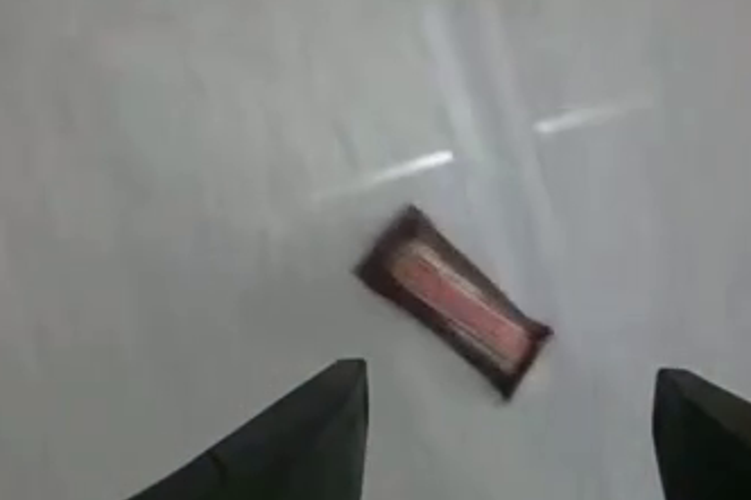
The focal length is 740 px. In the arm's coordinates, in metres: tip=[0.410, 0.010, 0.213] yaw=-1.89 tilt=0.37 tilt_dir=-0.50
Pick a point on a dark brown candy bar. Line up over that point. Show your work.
Dark brown candy bar: pixel (412, 270)
Going straight down, the gripper lands at: (441, 310)
Gap right in the picture ≈ -0.013 m
Gap up in the picture ≈ 0.017 m
Picture right, in the arm's axes = (cos(yaw), sin(yaw)) = (cos(-1.89), sin(-1.89)) = (-0.314, -0.949)
Picture up, in the arm's axes = (-sin(yaw), cos(yaw)) = (0.949, -0.314)
Move = gap right × picture right + gap up × picture up = -0.013 × (-0.314, -0.949) + 0.017 × (0.949, -0.314) = (0.020, 0.007) m
New position = tip + move = (0.410, 0.010) + (0.020, 0.007) = (0.430, 0.017) m
Length of the move = √(0.020² + 0.007²) = 0.021 m
Lined up before the move (within 0.02 m)? 0.021 ≥ 0.02, so no
